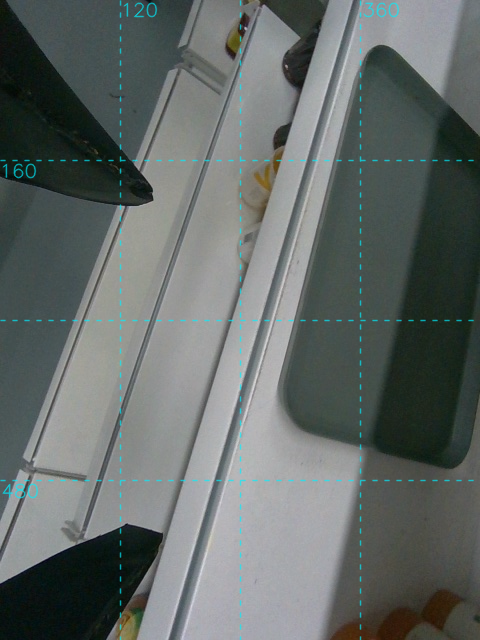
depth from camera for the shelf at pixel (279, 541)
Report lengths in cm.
Close to 31cm.
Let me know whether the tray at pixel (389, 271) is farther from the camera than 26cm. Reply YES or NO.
YES
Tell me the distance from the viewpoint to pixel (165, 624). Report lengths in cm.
Approximately 27cm.
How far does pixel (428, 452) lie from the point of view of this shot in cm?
It's about 40cm away.
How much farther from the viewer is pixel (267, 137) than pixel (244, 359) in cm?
37cm.
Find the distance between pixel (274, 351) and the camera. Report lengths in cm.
It's 31cm away.
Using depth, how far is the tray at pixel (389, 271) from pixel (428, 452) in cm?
Looks like 19cm.
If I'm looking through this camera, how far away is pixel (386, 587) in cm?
It's 38cm away.
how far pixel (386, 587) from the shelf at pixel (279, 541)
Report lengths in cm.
Somewhere around 15cm.
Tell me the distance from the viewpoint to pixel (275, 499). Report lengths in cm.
About 31cm.
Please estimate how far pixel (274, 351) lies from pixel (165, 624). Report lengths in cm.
It's about 20cm.
